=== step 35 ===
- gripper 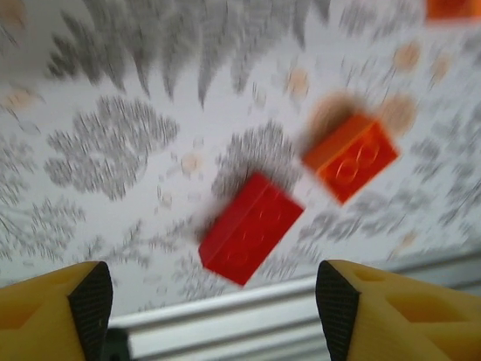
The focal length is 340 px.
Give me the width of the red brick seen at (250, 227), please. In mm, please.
37 millimeters
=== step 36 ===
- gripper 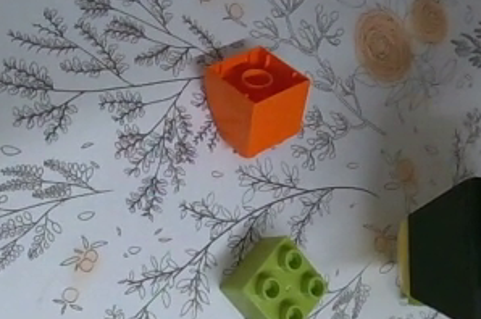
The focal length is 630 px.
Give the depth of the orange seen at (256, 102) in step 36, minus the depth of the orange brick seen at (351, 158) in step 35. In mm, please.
46 millimeters
